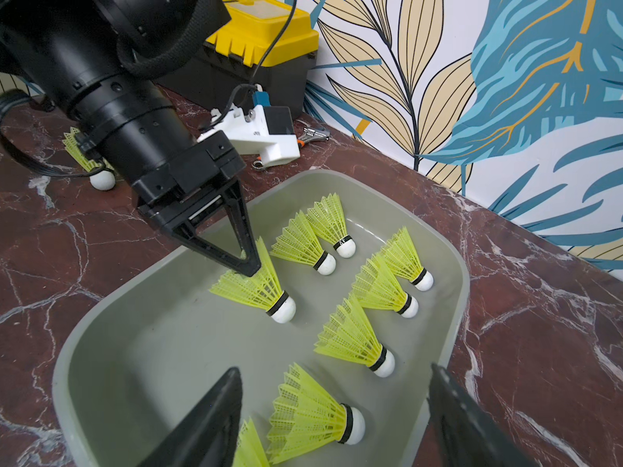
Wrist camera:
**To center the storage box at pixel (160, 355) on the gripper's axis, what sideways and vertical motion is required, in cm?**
left: 16.6, down: 12.2

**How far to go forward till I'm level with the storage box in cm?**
10.9

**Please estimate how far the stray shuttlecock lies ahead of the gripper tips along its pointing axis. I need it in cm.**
27.8

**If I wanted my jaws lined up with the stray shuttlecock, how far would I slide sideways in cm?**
left: 31.3

